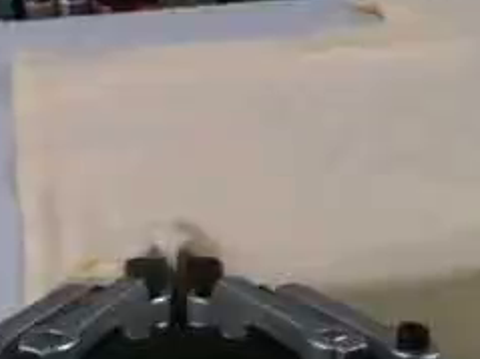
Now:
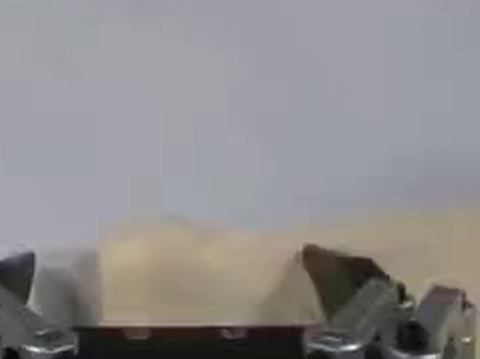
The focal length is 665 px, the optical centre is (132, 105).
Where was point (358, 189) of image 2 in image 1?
[167, 114]
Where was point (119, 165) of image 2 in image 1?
[35, 107]
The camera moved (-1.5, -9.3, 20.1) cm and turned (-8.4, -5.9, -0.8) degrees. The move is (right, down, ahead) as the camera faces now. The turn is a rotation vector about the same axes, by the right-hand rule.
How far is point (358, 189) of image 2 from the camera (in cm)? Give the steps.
In image 1: (167, 114)
Lens distortion: small
With the camera's turn undone = (167, 114) rotated by (8.4, 5.9, 0.8) degrees = (238, 16)
Disparity in y = 16 - 189 = -173 px
Pixels from centre = 16 - 105 = -89 px
Depth = (focal length * move down - pixels from centre * move ahead) / disparity = (665 * (-9.3) - (-89) * 20.1) / (-173) = (-6184.5 - (-1788.9)) / (-173) = -4395.6 / (-173) = 25.4 cm
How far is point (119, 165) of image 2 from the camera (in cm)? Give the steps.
In image 1: (35, 107)
Lens distortion: small
With the camera's turn undone = (35, 107) rotated by (8.4, 5.9, 0.8) degrees = (104, 8)
Disparity in y = 8 - 165 = -157 px
Pixels from centre = 8 - 105 = -97 px
Depth = (focal length * move down - pixels from centre * move ahead) / disparity = (665 * (-9.3) - (-97) * 20.1) / (-157) = (-6184.5 - (-1949.7)) / (-157) = -4234.8 / (-157) = 27.0 cm
